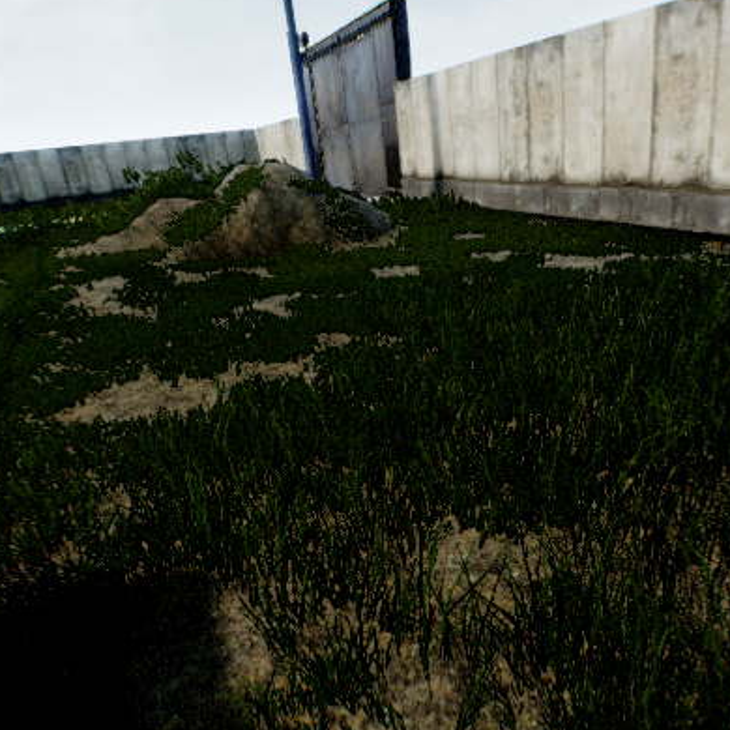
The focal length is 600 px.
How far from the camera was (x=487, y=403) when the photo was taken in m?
4.75

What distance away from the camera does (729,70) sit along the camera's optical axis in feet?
29.1

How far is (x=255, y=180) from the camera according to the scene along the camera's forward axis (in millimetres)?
13104

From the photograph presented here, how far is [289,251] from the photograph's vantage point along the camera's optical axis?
12.3m

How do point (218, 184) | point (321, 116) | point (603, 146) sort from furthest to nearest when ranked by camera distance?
1. point (321, 116)
2. point (218, 184)
3. point (603, 146)

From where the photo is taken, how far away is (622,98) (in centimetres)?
1088

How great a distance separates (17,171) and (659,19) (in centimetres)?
3698

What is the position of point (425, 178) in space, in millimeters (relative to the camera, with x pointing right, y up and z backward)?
(1974, 5934, -18932)

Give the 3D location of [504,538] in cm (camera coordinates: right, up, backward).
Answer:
(81, -99, -341)

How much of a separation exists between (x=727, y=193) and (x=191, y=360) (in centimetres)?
859

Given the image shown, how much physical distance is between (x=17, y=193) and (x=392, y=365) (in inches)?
1512

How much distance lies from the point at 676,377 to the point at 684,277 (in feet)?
11.2

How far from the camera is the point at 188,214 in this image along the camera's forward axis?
1316cm

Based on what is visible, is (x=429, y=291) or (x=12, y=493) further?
(x=429, y=291)

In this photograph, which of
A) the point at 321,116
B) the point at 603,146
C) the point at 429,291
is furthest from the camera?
the point at 321,116

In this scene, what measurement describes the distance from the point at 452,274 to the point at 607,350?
14.0 feet

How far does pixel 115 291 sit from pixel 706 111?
31.8ft

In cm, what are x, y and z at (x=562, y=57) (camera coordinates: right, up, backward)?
(408, 634, -1208)

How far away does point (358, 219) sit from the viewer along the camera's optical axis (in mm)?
13578

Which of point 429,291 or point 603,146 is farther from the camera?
point 603,146

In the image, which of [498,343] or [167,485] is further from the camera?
[498,343]

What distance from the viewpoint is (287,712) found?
8.16 feet

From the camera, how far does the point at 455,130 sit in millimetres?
16583
